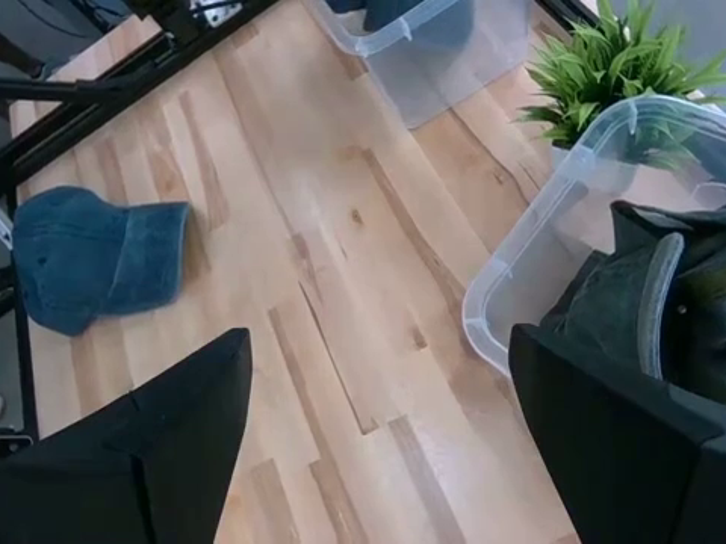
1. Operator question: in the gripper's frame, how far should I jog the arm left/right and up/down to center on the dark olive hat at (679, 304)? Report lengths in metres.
You'd move 0.185 metres to the right and 0.062 metres down.
